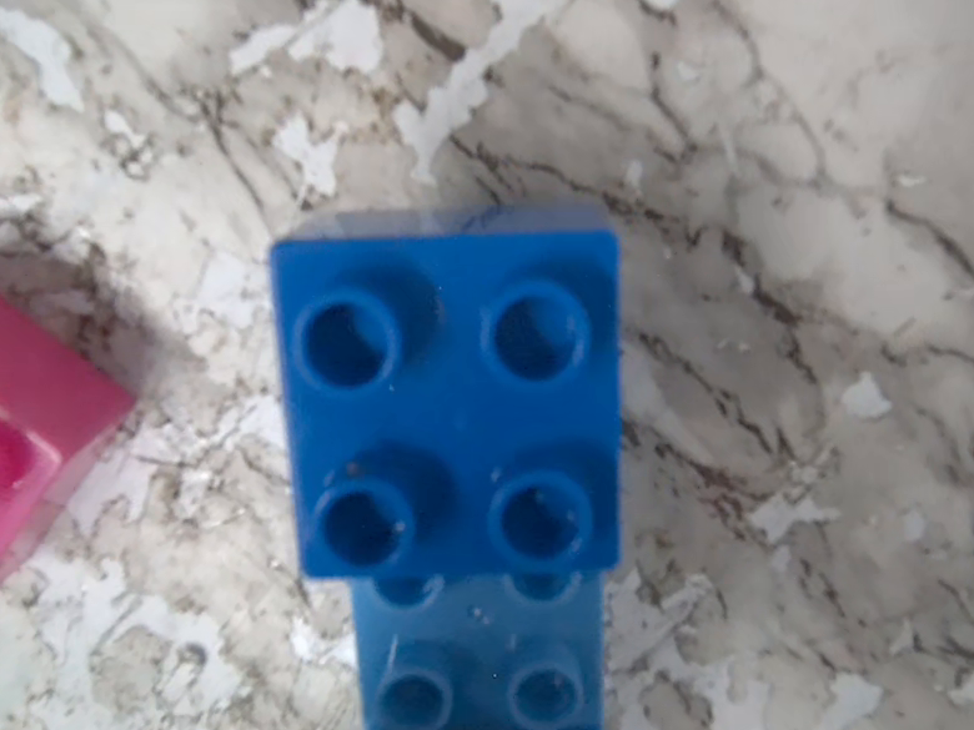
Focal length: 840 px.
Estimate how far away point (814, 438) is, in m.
0.121
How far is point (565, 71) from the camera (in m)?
0.108
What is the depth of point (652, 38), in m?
0.107
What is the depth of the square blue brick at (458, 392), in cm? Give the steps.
Actual size ≈ 3.3 cm
Opposite edges: (283, 399), (618, 387)
Apparent size = sqrt((618 - 283)^2 + (399 - 387)^2) = 335 px
Depth = focal length * actual size / apparent size = 840 * 3.3 / 335 = 8.3 cm
